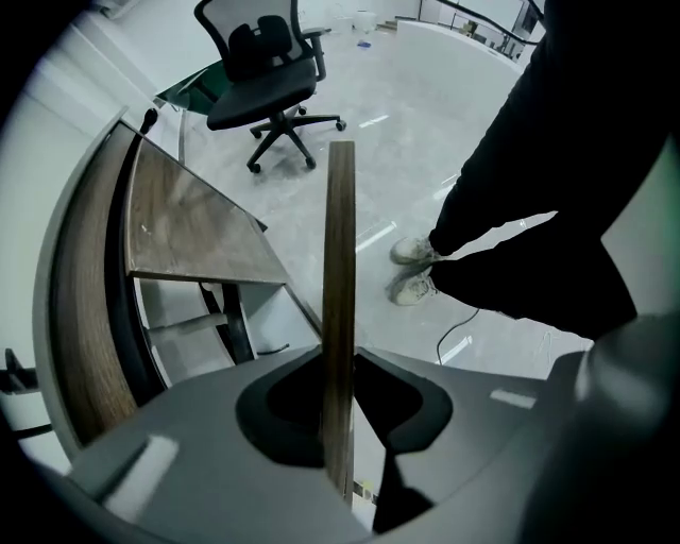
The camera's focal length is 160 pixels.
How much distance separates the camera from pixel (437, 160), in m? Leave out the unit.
0.754
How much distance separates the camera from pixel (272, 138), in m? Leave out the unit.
0.780
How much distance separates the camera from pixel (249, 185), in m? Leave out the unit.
0.911
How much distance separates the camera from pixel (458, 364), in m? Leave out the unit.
0.616
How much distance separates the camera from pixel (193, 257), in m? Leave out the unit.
0.211
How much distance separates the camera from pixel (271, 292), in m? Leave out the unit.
0.546
